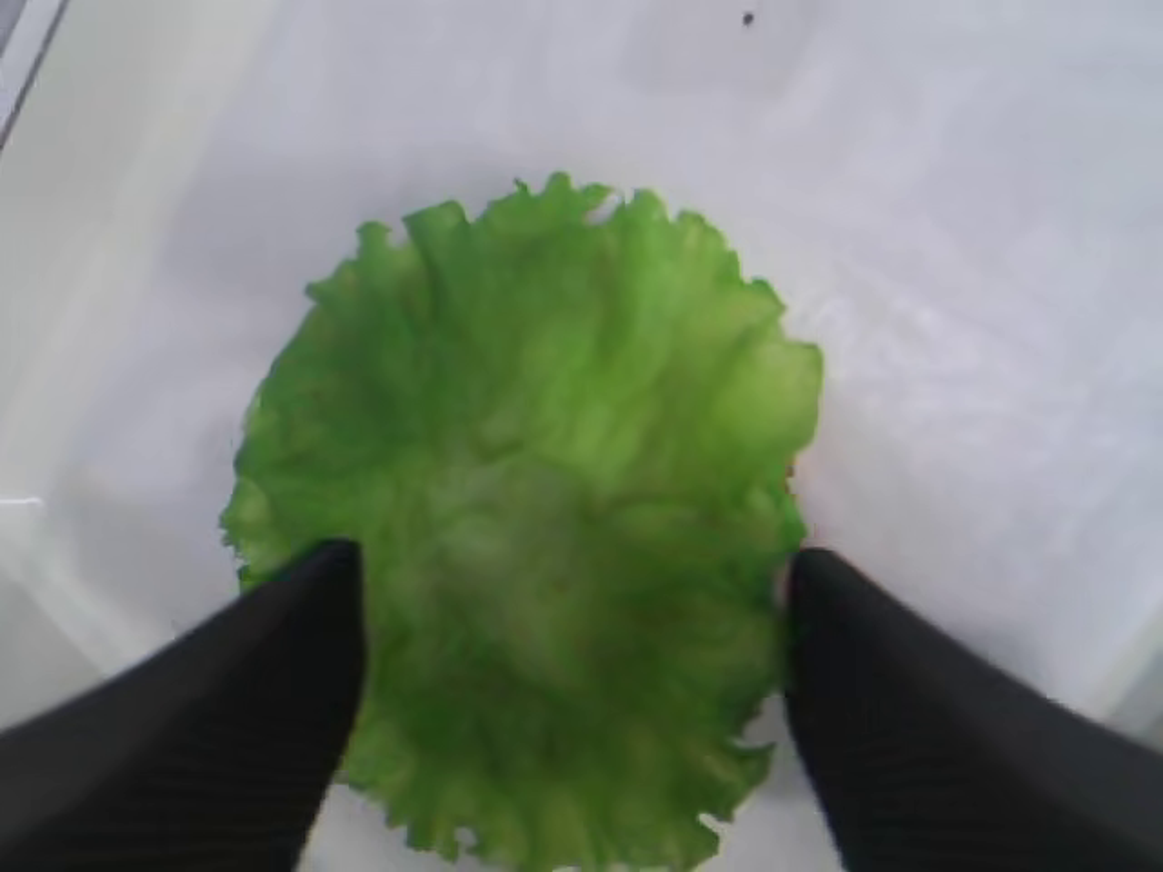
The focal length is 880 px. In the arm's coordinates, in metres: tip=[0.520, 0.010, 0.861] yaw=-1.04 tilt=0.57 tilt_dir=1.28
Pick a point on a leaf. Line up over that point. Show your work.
Leaf: at (529, 475)
Spot straight below the gripper: (638, 567)
Error right in the picture ≈ -0.020 m
Error up in the picture ≈ 0.014 m
Picture right, in the arm's axes = (cos(yaw), sin(yaw)) = (cos(-1.04), sin(-1.04)) = (0.506, -0.862)
Picture up, in the arm's axes = (-sin(yaw), cos(yaw)) = (0.862, 0.506)
Move = error right · picture right + error up · picture up = -0.020 · (0.506, -0.862) + 0.014 · (0.862, 0.506) = (0.002, 0.024) m
New position = tip + move = (0.520, 0.010) + (0.002, 0.024) = (0.522, 0.034) m
Distance to move = √(0.002² + 0.024²) = 0.024 m
Lined up before the move (within 0.02 m)? 0.024 ≥ 0.02, so no
